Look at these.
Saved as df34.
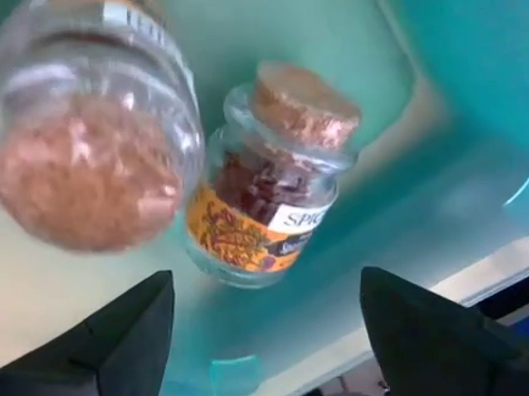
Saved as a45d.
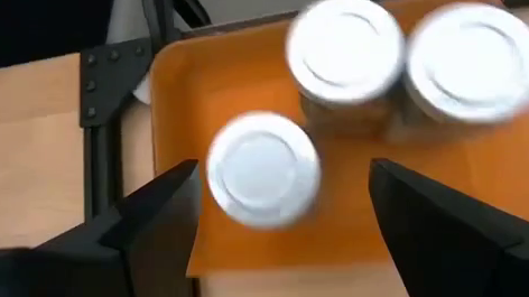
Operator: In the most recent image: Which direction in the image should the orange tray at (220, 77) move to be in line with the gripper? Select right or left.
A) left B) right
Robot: B
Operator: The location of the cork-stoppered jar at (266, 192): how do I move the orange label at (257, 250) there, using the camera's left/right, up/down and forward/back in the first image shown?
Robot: Right by 0.1 cm, then up by 1.6 cm, then back by 0.9 cm.
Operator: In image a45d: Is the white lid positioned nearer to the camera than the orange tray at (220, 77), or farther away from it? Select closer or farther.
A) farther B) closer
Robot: B
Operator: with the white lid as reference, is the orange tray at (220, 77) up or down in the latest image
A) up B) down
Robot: A
